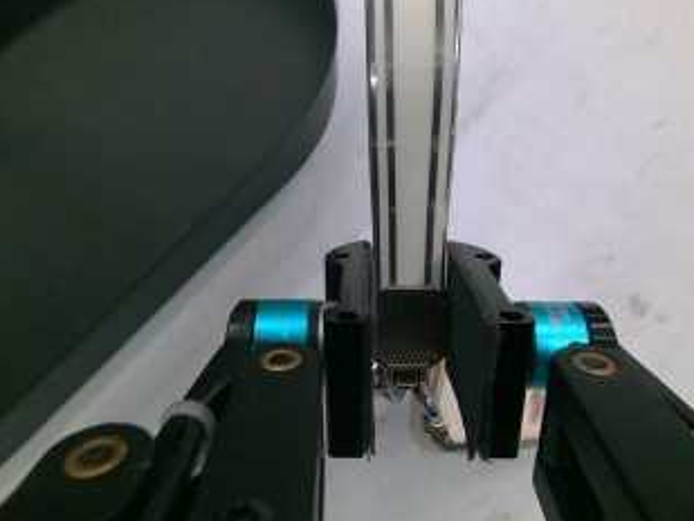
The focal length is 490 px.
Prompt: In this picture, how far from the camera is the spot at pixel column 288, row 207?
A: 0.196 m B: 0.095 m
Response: A

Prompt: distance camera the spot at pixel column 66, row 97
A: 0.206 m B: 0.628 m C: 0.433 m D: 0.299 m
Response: A

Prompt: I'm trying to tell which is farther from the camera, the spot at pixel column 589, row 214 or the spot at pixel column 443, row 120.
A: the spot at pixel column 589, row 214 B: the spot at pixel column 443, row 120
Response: A

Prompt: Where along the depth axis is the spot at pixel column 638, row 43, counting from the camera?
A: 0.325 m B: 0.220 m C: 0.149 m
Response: B

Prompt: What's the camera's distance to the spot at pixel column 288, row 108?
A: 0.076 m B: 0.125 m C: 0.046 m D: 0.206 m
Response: D

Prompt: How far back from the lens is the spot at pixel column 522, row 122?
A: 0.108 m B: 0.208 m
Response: B

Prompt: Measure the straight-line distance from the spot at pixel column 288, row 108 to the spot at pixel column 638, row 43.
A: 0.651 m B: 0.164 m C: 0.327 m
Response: B

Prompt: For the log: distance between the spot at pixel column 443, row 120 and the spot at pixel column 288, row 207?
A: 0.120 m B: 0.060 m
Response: A

